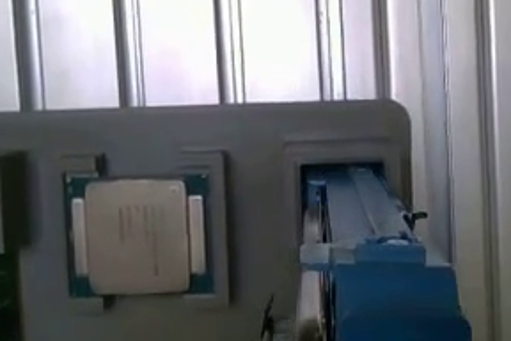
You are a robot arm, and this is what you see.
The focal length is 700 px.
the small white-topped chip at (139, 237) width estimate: 4 cm
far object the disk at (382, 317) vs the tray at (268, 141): the tray
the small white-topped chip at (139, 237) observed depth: 25 cm
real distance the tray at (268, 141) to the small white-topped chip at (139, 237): 6 cm
